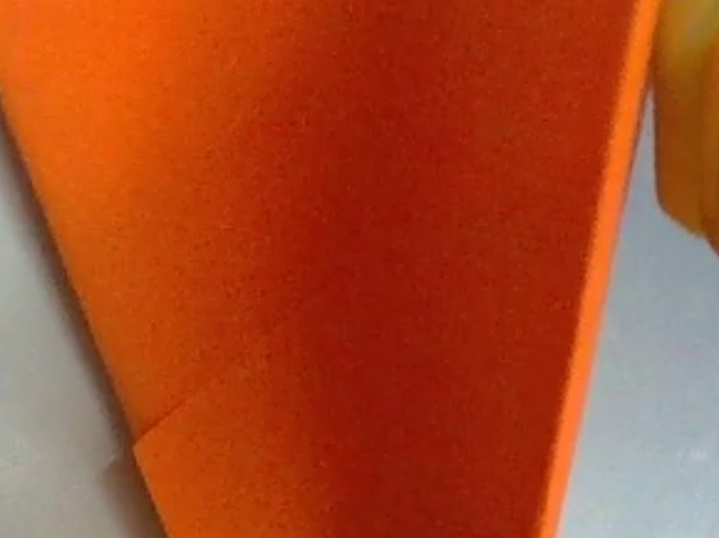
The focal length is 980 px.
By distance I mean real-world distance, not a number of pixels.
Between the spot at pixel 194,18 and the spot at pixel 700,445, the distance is four inches.
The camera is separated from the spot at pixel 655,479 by five inches.
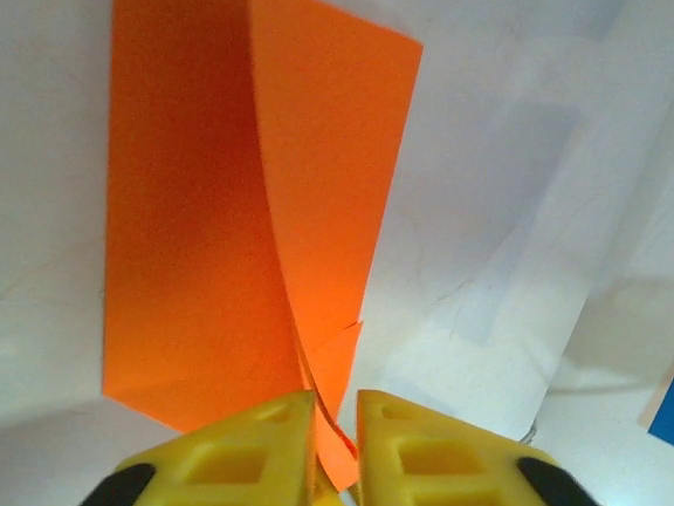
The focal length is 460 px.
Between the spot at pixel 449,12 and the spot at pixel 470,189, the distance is three inches.
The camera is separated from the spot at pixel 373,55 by five inches.
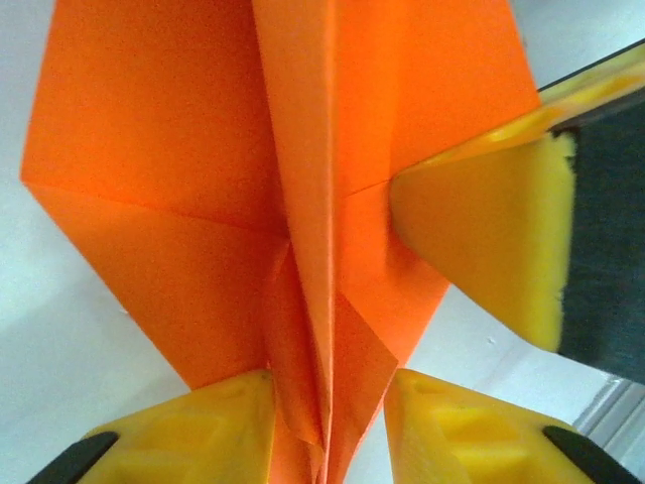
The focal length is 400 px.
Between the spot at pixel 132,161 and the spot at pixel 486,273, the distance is three inches.
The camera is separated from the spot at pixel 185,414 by three inches.
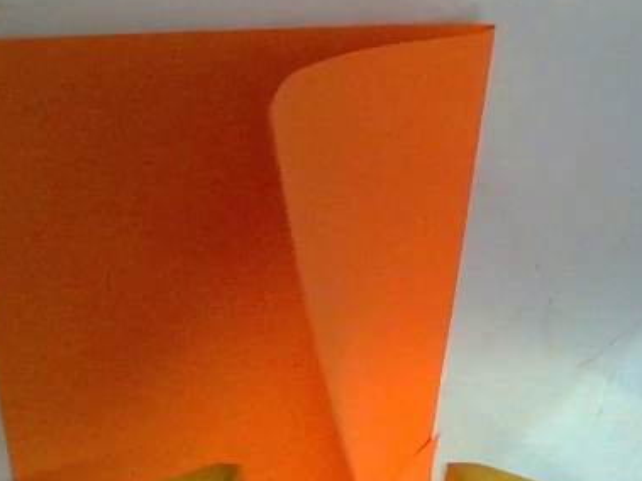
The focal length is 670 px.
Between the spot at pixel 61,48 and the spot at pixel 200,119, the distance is one inch.
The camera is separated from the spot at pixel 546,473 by ten inches.
